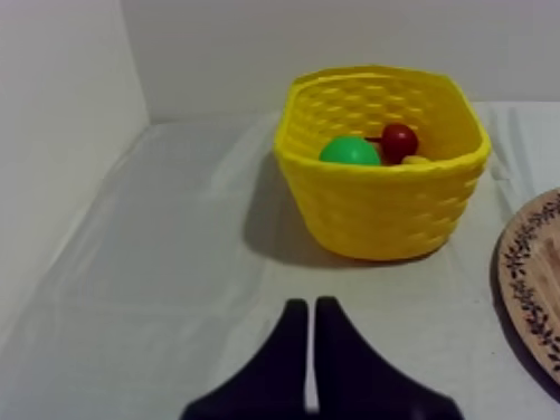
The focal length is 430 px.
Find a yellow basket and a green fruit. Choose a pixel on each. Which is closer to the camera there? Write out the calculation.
Yellow basket: at (380, 210), depth ≈ 35.3 cm
Green fruit: at (349, 149), depth ≈ 45.4 cm
Comparison: 35.3 < 45.4
Closer to the camera: yellow basket
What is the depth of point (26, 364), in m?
0.346
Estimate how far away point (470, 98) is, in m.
0.657
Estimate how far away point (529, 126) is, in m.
0.572
